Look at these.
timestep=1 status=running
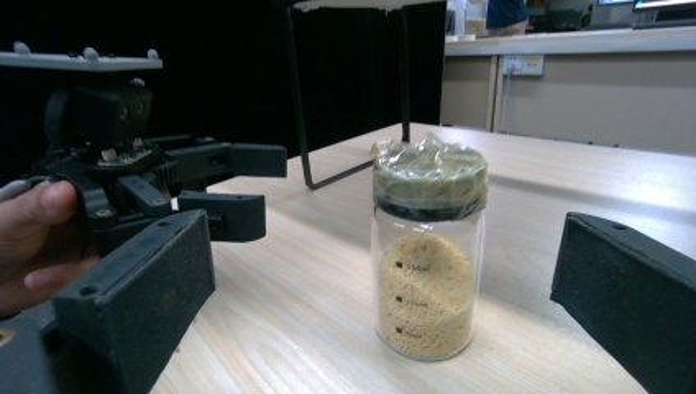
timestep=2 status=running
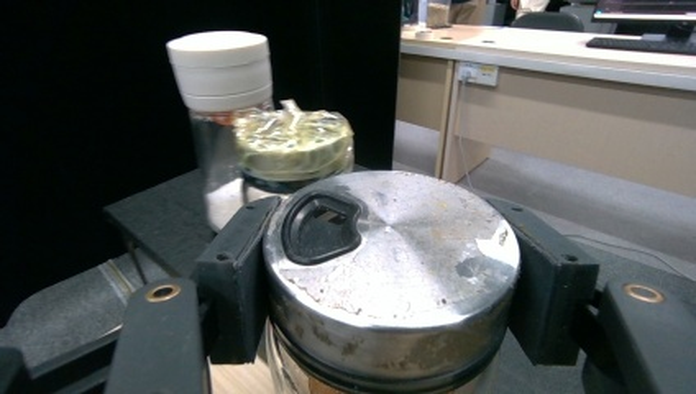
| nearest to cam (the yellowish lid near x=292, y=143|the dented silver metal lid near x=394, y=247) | dented silver metal lid |
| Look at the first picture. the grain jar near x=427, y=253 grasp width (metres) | 0.057 |
